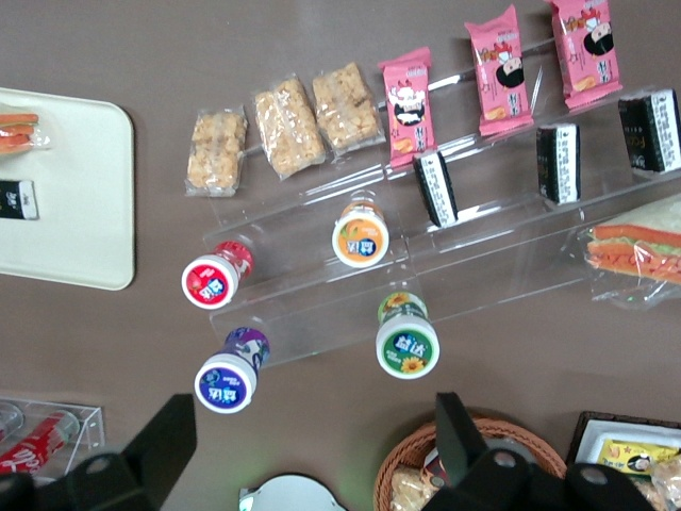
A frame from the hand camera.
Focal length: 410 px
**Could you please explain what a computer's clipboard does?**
It temporarily holds copied or cut content so that it can be pasted elsewhere.

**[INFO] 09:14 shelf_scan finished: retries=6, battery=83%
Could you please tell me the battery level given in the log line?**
83%

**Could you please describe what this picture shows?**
It shows packaged snacks and small colourful containers arranged on and around a clear tiered rack on a grey-brown surface, with a white tray, a sandwich and a basket nearby.

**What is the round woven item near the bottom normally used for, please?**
Holding or carrying things

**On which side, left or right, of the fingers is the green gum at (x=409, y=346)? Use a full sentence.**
With the gripper as reference, the green gum at (x=409, y=346) sits to the right.

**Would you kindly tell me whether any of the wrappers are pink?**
Yes, there are pink wrappers along the top.

